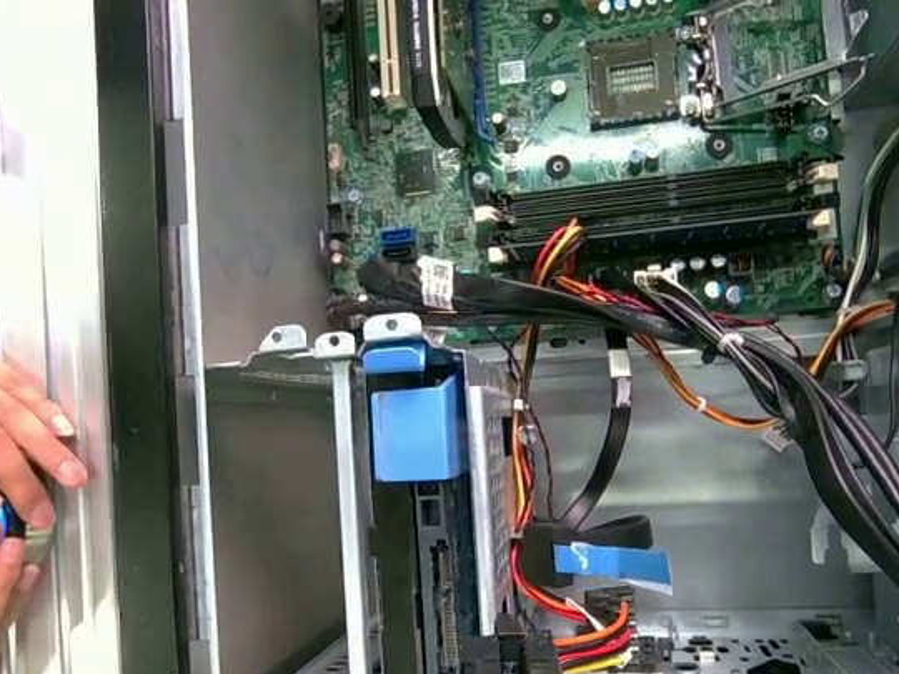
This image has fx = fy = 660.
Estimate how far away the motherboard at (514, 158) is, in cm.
31.2
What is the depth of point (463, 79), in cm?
29.2
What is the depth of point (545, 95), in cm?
32.4
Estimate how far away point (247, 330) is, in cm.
26.0
